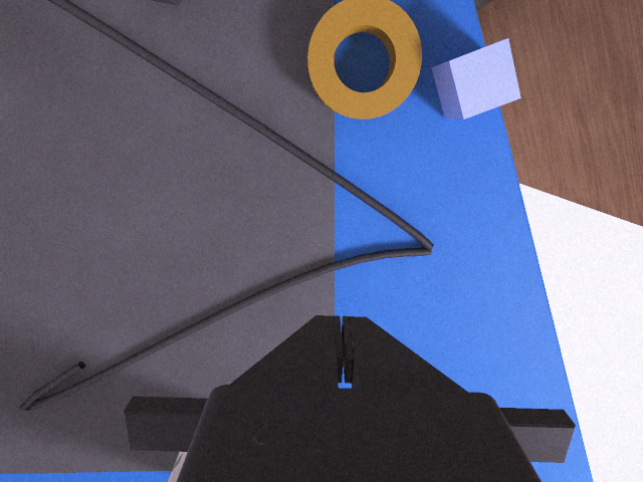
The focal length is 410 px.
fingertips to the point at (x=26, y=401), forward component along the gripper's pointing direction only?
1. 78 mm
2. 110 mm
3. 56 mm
2

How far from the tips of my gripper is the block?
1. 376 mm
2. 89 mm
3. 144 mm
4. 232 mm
3

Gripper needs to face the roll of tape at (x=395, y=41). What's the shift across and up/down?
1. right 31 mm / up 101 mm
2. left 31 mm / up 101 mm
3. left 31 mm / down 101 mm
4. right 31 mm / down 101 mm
1

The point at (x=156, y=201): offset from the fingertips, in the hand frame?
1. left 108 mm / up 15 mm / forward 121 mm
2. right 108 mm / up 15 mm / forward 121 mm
1

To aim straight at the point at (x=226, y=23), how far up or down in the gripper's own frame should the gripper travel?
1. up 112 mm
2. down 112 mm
1

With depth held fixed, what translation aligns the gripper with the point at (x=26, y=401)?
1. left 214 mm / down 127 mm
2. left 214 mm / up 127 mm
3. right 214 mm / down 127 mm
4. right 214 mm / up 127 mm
1

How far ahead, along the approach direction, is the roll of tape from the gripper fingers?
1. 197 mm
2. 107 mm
2

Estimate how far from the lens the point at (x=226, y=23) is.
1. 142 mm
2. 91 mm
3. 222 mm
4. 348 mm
3

